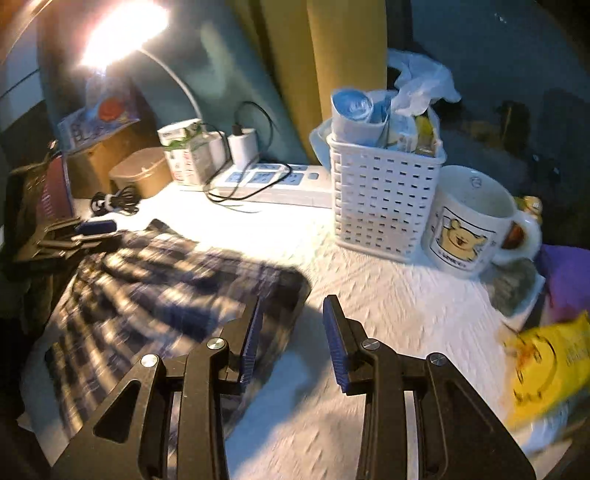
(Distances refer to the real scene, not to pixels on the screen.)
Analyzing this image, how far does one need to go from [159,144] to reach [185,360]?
56.8 cm

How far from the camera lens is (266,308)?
141mm

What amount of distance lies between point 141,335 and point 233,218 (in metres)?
0.20

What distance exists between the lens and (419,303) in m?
0.17

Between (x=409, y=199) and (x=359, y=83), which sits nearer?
(x=409, y=199)

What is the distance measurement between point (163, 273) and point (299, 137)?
0.792ft

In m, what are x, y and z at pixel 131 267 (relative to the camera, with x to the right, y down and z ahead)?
(-0.144, 0.024, 0.167)

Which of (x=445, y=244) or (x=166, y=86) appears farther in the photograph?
(x=166, y=86)

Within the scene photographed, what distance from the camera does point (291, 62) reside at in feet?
0.67

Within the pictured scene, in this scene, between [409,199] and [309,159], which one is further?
[309,159]

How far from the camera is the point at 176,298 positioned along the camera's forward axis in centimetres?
14.5

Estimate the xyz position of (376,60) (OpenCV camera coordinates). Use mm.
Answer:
(85, -180, 161)

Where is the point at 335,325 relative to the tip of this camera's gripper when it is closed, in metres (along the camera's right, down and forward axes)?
(0.017, -0.001, -0.039)

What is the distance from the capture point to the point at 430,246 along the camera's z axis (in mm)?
194

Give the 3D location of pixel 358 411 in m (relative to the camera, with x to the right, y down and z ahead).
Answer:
(0.047, 0.119, 0.121)

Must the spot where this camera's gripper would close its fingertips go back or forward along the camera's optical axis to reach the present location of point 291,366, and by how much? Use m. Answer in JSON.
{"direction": "forward", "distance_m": 0.026}

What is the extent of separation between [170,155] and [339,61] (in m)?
0.29

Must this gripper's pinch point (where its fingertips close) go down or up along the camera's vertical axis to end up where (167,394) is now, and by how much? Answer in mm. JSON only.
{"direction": "down", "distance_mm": 18}

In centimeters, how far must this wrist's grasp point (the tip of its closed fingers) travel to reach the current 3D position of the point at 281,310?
2.0

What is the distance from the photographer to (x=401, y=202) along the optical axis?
171 mm

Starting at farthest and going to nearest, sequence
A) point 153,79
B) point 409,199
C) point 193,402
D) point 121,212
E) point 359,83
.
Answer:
point 121,212 → point 153,79 → point 359,83 → point 409,199 → point 193,402

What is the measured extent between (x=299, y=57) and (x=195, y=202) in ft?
0.85

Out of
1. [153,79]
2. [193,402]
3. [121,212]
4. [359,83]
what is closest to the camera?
[193,402]

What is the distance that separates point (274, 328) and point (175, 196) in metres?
0.32

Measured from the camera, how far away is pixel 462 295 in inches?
6.62

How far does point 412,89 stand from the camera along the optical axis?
0.16m

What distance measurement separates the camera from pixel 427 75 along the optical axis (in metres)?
0.16
